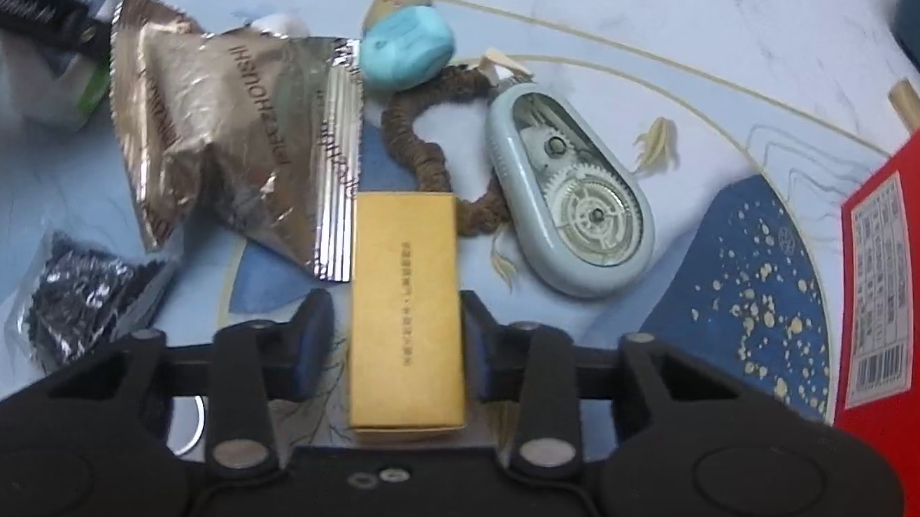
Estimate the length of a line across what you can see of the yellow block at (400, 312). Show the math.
Physical size: about 2.6 cm
Edges: (351, 313), (459, 311)
Size in pixels = sqrt((459 - 351)^2 + (313 - 311)^2) = 108 px
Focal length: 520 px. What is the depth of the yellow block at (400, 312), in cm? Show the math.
Distance = focal length * physical size / size in pixels = 520 * 2.6 / 108 = 12.5 cm
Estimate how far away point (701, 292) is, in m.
0.175
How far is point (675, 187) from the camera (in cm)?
19.9
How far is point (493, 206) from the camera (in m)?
0.184
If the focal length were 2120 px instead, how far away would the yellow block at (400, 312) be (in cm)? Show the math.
Distance = focal length * physical size / size in pixels = 2120 * 2.6 / 108 = 51.0 cm
